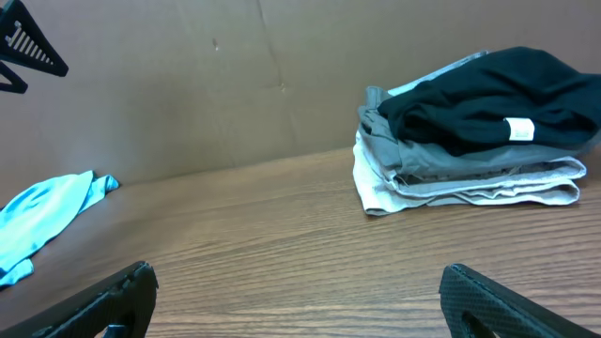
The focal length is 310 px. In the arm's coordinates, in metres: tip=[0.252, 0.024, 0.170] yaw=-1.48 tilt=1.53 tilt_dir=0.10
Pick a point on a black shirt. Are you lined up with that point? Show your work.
Black shirt: pixel (488, 103)
Spot straight below the gripper: below the image
Error right in the image ≈ 0.229 m
Error up in the image ≈ 0.312 m
Image right, in the arm's axes = (cos(yaw), sin(yaw)) = (cos(-1.48), sin(-1.48)) = (0.091, -0.996)
Image up, in the arm's axes = (-sin(yaw), cos(yaw)) = (0.996, 0.091)
Move = error right * image right + error up * image up = 0.229 * (0.091, -0.996) + 0.312 * (0.996, 0.091) = (0.332, -0.200) m
New position = tip + move = (0.252, 0.024) + (0.332, -0.200) = (0.584, -0.176) m
Length of the move = sqrt(0.332^2 + (-0.200)^2) = 0.388 m
Lined up (within 0.02 m)? 0.388 >= 0.02, so no
